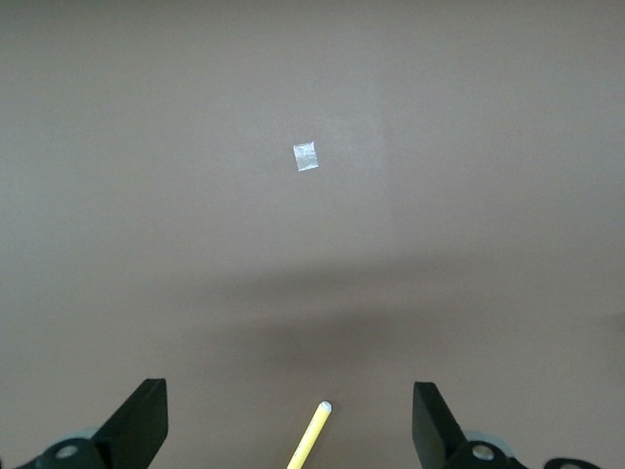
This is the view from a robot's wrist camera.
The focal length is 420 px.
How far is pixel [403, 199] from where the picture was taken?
approx. 48.2 centimetres
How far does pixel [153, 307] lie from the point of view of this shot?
approx. 50.5 centimetres
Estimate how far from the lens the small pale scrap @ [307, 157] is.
approx. 48.2 centimetres
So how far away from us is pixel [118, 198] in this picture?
approx. 49.4 centimetres
